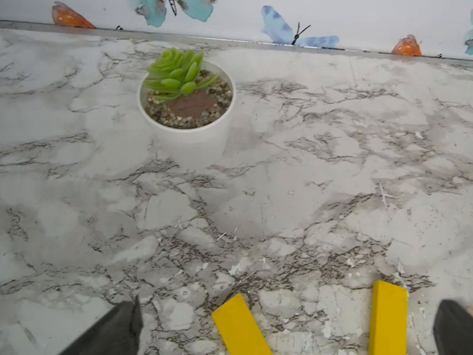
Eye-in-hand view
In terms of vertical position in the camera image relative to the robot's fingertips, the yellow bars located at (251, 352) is further down.
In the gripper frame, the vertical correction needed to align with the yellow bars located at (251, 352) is 16.9 cm down.
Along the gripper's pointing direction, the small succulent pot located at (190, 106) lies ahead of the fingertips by 20.3 cm.
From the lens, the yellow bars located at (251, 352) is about 24.8 cm away.
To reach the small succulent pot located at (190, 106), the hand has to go left.
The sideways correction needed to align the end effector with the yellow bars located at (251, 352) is 2.4 cm left.
